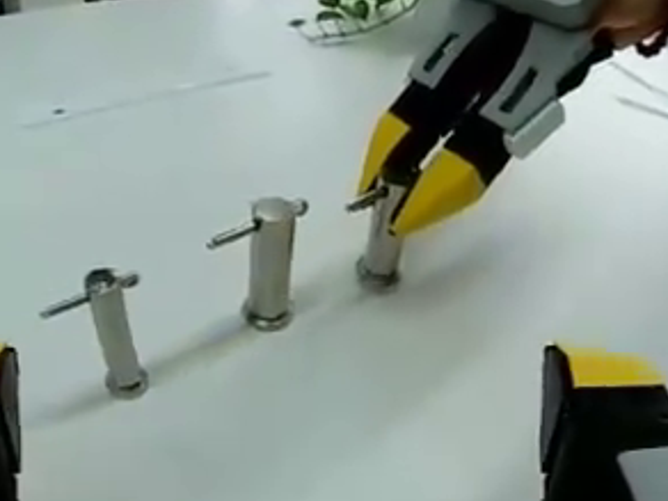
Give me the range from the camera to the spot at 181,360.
About 21 centimetres.

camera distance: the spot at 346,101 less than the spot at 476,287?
No.

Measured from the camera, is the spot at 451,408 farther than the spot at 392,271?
No.

